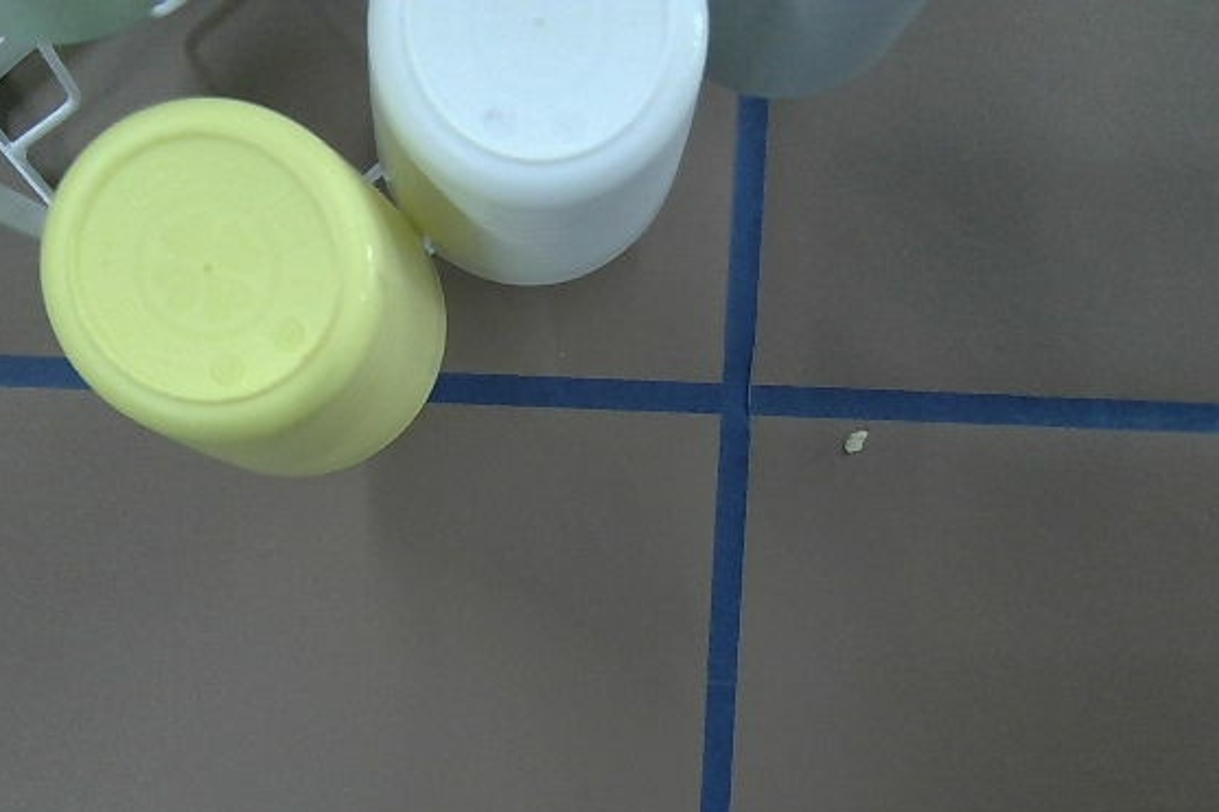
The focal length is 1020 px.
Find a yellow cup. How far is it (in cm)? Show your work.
Position in the image: (244, 296)
Opposite edges: (171, 436), (319, 140)
Size in pixels = sqrt((319 - 171)**2 + (436 - 140)**2) = 331 px
True size ~ 5.5 cm
Distance from the camera = focal length * true size / size in pixels = 1020 * 5.5 / 331 = 16.9 cm
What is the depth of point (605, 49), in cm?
16.9
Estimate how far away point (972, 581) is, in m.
0.334
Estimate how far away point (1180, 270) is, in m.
0.328
